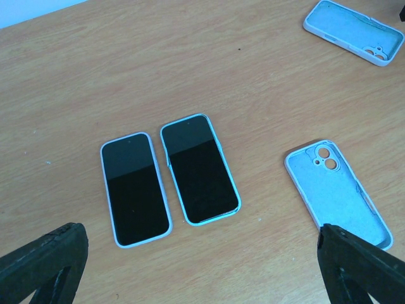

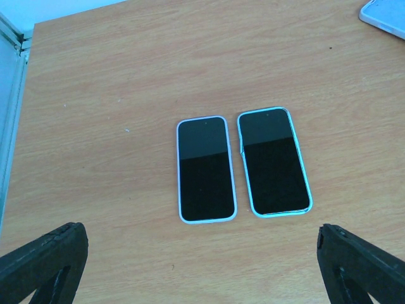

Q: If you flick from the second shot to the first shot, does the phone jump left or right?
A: Left.
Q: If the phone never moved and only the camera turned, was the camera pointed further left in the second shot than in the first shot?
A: Yes.
